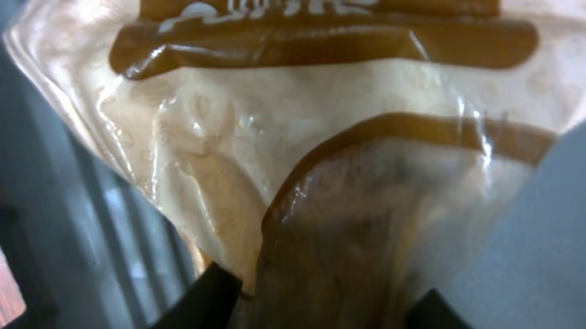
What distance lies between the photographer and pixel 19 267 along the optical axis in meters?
0.09

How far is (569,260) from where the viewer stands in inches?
3.73

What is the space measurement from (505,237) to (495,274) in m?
0.01

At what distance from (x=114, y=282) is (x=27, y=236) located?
3.0 cm

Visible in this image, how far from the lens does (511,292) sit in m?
0.10

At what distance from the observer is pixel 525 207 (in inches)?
3.89

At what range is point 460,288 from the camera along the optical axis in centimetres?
10.0

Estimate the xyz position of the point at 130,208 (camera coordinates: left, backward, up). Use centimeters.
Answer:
(5.6, -10.0, -1.5)

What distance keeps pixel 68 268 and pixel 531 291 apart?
6.08 inches

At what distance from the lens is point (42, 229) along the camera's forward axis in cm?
9.5

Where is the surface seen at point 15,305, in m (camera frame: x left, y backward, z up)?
(0.083, -0.088, -0.042)

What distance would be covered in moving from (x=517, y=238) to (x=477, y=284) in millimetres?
20

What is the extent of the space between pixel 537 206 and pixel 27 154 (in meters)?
0.17

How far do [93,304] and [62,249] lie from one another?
0.073 feet

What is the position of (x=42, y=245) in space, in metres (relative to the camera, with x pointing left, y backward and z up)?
(0.081, -0.095, -0.026)

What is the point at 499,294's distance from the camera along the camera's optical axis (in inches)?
3.89

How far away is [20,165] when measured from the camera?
0.307 feet

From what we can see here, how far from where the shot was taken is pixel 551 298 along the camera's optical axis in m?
0.10
